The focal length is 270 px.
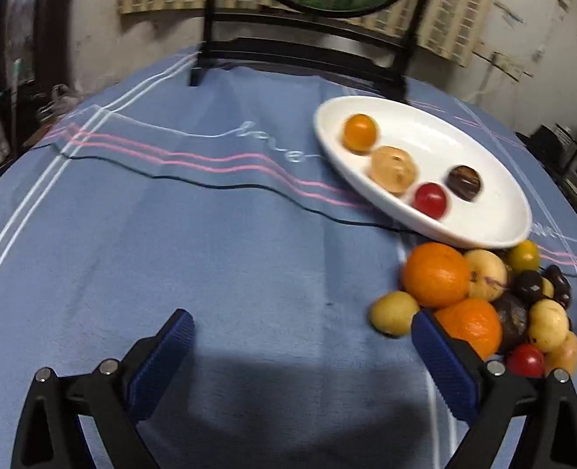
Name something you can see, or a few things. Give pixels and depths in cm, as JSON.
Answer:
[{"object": "small yellow fruit", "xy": [394, 312], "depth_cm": 12.9}]

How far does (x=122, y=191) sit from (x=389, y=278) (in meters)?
0.20

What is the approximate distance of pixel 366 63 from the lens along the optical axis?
0.39 m

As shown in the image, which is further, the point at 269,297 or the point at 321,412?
the point at 269,297

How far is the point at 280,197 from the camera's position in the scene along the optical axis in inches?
7.28

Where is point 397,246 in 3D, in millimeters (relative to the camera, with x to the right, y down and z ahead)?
(80, 9, 189)

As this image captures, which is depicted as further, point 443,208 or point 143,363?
point 443,208

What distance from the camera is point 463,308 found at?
11.7cm

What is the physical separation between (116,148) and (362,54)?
3.467 ft

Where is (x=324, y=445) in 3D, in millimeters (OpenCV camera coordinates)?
(15, 95, 94)

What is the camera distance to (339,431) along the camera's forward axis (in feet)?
0.33

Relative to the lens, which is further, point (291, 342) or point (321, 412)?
point (291, 342)

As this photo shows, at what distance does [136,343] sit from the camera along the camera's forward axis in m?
0.08

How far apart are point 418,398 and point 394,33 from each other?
109.4cm

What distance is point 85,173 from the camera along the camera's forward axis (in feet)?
0.56

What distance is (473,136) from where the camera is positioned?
0.38 m

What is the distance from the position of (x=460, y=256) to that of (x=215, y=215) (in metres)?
0.16

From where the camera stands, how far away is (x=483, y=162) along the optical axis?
28.1 cm
